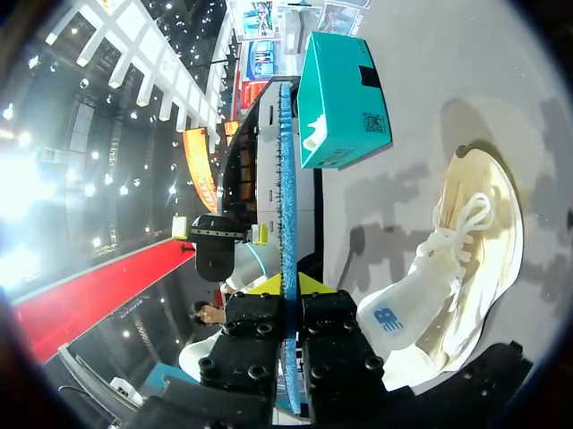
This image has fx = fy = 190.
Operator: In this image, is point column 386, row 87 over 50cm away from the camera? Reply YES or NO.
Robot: NO
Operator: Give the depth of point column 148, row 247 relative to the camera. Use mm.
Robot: Roughly 4555mm from the viewpoint.
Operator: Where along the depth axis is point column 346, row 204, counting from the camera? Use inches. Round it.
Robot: The camera is 25in from point column 346, row 204.
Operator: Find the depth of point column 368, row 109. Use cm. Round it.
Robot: The depth is 32cm.
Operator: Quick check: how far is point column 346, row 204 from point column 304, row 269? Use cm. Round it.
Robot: Roughly 220cm in a straight line.
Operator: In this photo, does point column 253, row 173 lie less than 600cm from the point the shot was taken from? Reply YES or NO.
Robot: YES
